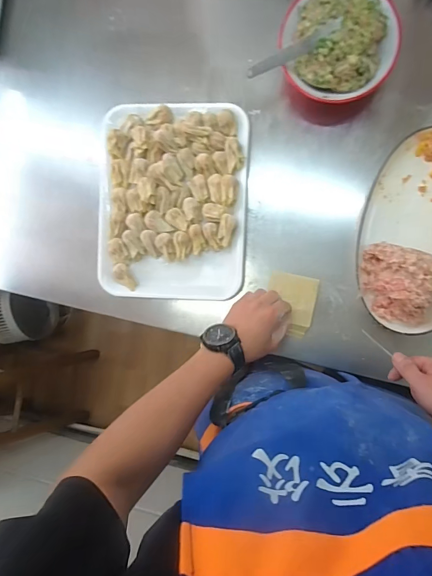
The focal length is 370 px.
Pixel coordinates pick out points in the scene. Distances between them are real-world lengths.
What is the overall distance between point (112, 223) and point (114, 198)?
0.05 metres

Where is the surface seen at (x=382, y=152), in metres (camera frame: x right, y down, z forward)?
(0.271, -0.217, 0.600)

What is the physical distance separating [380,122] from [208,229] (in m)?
0.32

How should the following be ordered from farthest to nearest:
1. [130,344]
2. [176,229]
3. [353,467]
[130,344]
[176,229]
[353,467]

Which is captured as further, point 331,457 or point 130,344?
point 130,344

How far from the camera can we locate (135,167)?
65.5 cm

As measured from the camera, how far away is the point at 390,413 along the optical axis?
0.34m

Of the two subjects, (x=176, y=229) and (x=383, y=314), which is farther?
(x=176, y=229)

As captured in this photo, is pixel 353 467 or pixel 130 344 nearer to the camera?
pixel 353 467

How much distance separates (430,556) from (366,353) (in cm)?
45.6

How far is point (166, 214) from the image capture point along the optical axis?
0.65 meters

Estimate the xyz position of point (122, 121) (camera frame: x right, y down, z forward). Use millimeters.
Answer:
(-154, -275, 674)

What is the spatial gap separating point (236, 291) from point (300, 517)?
1.405ft

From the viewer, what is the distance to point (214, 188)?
0.63 metres

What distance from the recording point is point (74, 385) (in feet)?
5.04

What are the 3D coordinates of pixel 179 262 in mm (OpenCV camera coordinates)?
(-60, -41, 646)

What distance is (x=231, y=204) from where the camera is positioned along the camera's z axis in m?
0.62

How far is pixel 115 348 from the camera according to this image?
1610 mm

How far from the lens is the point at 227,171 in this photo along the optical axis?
62.8cm

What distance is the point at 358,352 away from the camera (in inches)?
23.70

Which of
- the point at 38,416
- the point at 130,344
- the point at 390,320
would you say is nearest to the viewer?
the point at 390,320

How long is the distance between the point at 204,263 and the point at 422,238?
36.4cm

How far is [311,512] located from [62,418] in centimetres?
145.8
